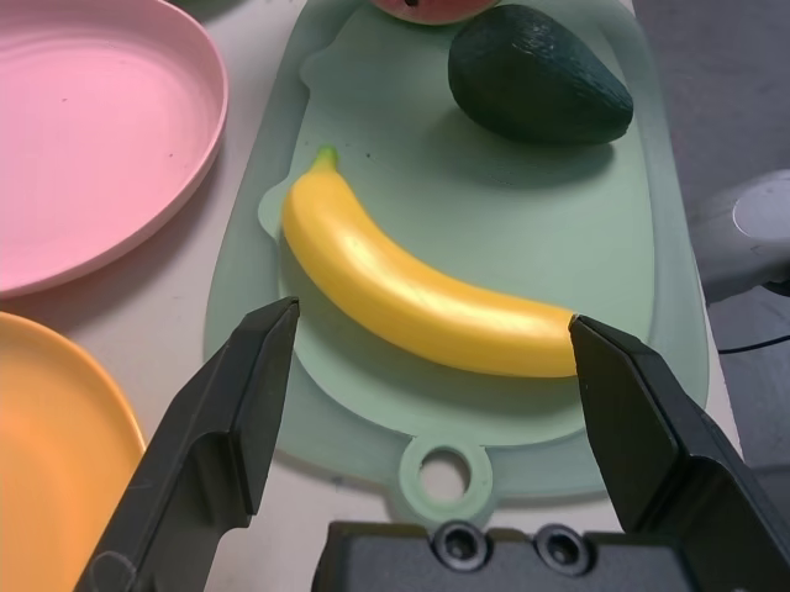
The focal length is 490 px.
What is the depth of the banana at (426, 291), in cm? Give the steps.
Real size ≈ 13.1 cm
Edges: (287, 195), (550, 376)
Size in pixels = √((550 - 287)² + (376 - 195)²) = 319 px
Distance from the camera = focal length · real size / size in pixels = 490 · 13.1 / 319 = 20.1 cm
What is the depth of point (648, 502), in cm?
8.6
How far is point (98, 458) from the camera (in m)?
0.179
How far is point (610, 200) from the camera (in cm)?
24.3
